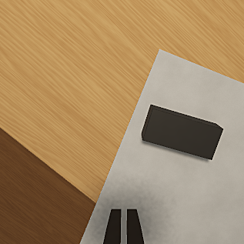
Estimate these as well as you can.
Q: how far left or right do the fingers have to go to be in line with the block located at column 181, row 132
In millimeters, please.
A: Right: 68 millimeters.
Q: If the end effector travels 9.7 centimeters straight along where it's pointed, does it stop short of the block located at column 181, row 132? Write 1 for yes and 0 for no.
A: 1
